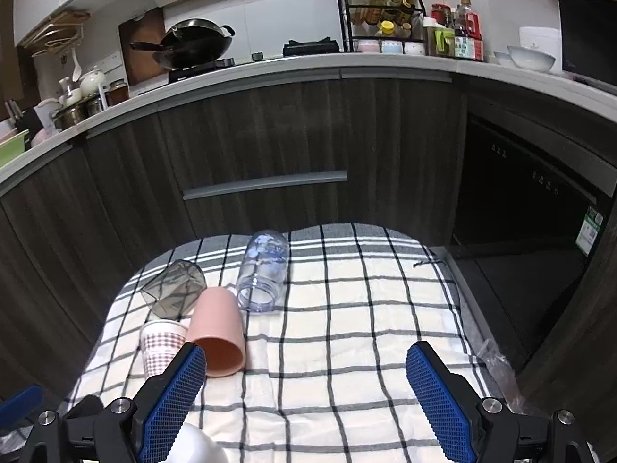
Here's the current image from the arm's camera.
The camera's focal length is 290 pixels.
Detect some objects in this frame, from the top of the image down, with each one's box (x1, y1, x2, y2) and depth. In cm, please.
- black wok: [130, 19, 235, 70], 74.7 cm
- white bowl: [494, 51, 517, 68], 56.5 cm
- clear glass cup: [237, 231, 289, 313], 39.6 cm
- pink cup: [186, 287, 245, 377], 32.0 cm
- checkered paper cup: [140, 320, 186, 378], 30.9 cm

